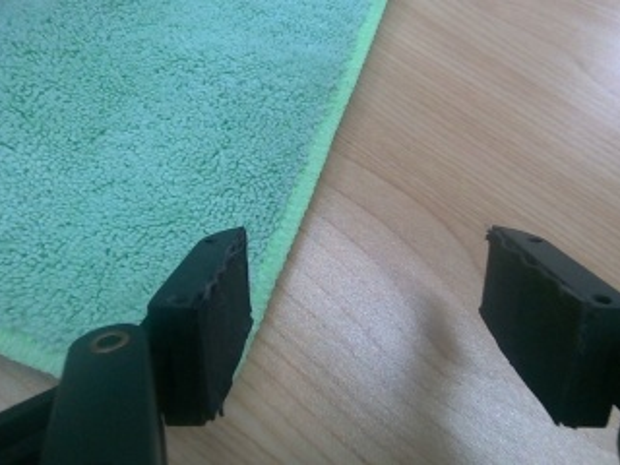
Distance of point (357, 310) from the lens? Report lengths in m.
About 0.124 meters from the camera.
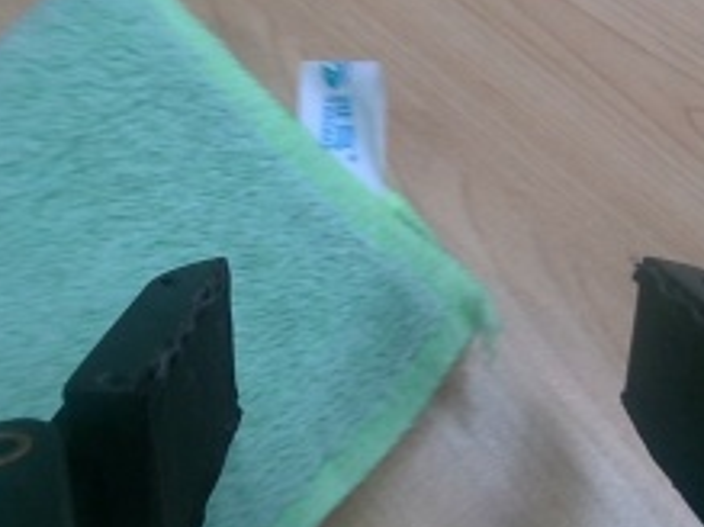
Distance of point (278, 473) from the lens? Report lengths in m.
About 0.133 meters from the camera.
